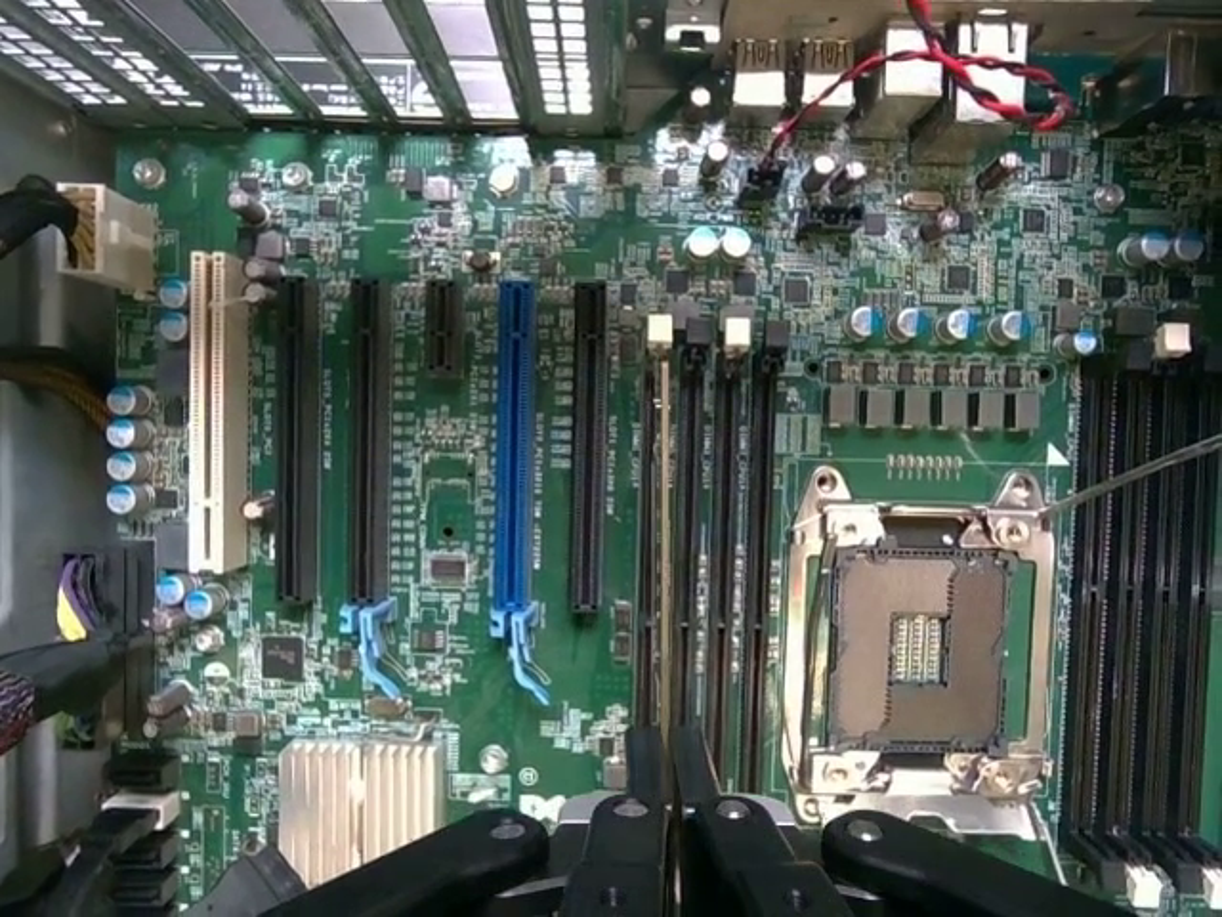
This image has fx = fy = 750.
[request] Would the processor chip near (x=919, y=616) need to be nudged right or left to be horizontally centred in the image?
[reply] left
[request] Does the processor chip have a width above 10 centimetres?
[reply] Nope
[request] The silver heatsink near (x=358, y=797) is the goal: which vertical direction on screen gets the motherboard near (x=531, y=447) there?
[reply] down
